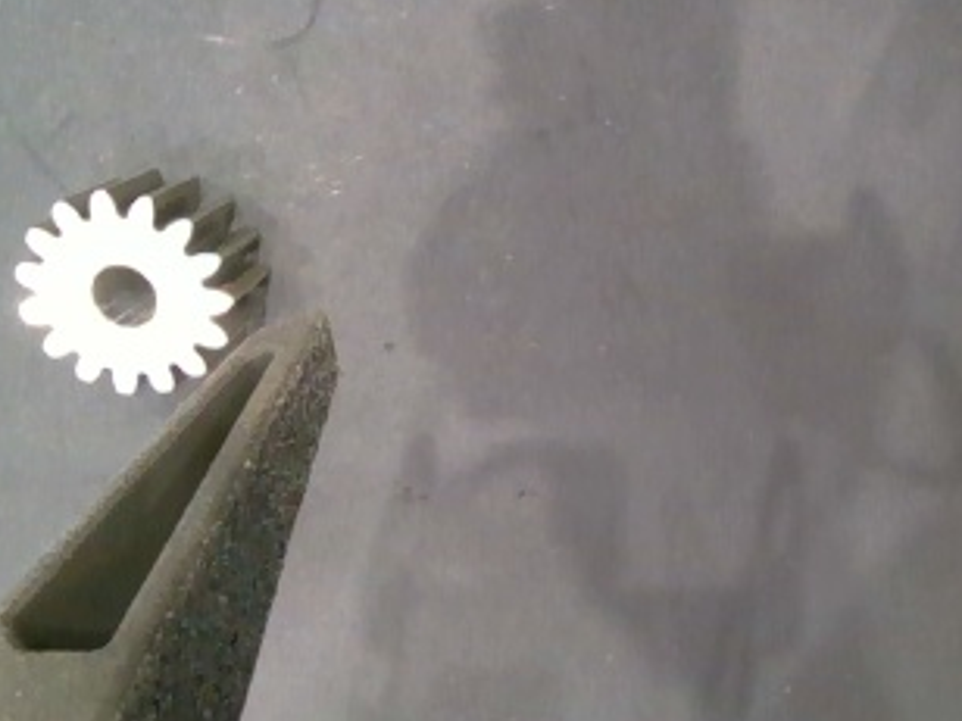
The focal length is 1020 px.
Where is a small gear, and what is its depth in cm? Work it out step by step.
Location: (148, 276)
Endpoints: (47, 354), (233, 205)
Span in pixels = √((233 - 47)² + (354 - 205)²) = 238 px
Real span ≈ 5.7 cm
Depth = focal length · real span / span in pixels = 1020 · 5.7 / 238 = 24.4 cm
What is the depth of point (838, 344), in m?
0.280
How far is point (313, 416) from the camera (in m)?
0.122
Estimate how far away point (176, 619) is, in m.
0.080
